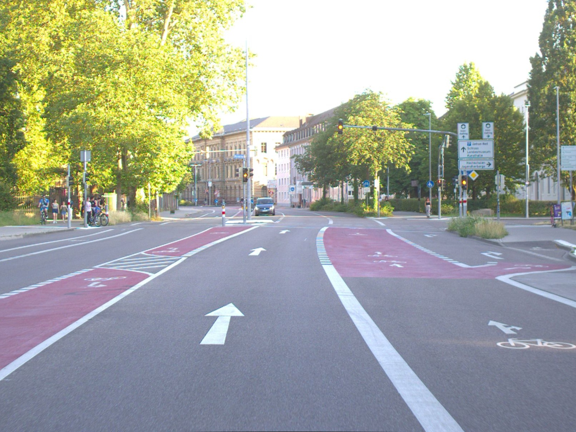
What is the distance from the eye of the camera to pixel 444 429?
8.03 metres

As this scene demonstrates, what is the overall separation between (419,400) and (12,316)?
7406 millimetres

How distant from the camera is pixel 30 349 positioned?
462 inches

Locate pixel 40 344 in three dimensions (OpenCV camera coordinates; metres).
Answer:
(-2.44, 1.26, 12.15)

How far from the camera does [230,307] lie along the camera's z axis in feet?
53.8

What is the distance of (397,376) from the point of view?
10.3 m

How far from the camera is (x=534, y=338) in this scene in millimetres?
13163

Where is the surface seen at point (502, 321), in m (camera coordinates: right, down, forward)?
(2.61, 1.27, 15.04)

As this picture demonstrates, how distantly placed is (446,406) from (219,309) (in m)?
7.67

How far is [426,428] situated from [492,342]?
16.4 feet

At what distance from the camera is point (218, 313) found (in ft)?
51.1

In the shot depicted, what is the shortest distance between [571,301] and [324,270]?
7.57 m

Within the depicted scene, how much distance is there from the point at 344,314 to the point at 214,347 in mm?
3579

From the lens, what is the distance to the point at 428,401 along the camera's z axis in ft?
29.7

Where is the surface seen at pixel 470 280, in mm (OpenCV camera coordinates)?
(3360, 1175, 22743)

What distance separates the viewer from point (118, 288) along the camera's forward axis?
1956cm

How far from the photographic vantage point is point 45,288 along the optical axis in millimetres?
20326
